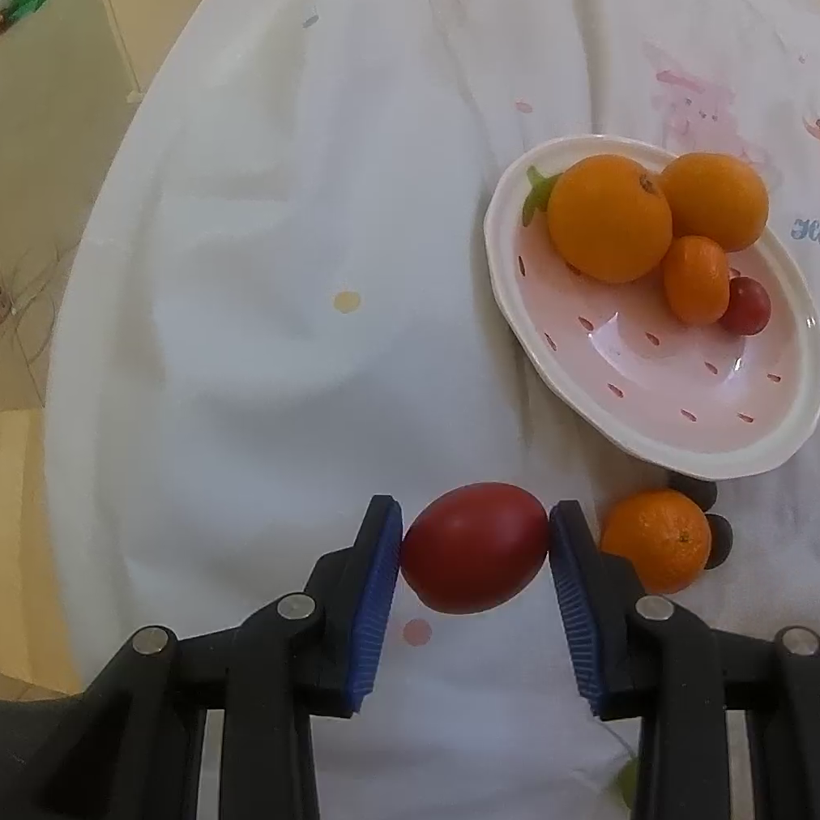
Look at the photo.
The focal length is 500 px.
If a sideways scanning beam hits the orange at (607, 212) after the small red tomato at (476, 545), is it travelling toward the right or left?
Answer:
Right
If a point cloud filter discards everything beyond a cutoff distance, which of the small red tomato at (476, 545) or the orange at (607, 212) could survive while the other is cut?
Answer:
The small red tomato
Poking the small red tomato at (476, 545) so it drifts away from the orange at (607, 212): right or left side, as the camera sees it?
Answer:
Right
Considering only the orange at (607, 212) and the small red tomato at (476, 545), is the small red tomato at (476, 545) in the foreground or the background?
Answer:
The foreground
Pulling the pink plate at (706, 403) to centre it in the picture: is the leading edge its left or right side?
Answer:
Left
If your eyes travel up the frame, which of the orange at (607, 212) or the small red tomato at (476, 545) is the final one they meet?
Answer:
The orange
